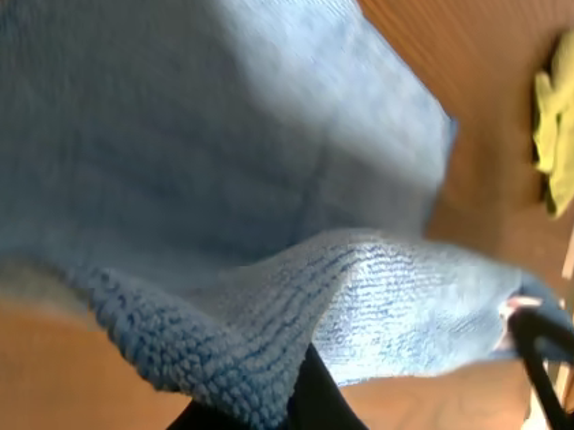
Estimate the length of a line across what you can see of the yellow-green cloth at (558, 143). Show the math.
Physical span ≈ 22.9 cm
Endpoints: (551, 214), (571, 30)
Apparent span = √((571 − 551)² + (214 − 30)²) = 185 px
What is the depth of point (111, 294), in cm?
7.6
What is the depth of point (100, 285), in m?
0.077
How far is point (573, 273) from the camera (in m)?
1.045
